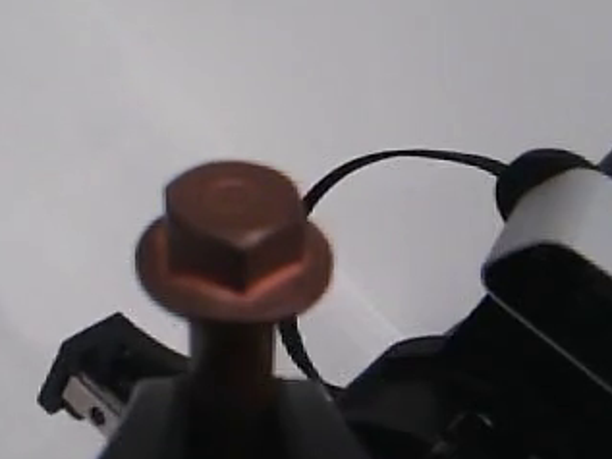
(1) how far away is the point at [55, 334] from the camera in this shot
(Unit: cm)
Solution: 46.7 cm.
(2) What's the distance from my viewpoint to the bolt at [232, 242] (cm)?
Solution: 9.0 cm.
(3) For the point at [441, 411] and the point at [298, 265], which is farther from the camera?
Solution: The point at [441, 411].
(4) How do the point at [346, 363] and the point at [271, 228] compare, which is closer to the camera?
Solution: The point at [271, 228].
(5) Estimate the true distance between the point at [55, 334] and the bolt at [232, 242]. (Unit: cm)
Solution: 39.8 cm.
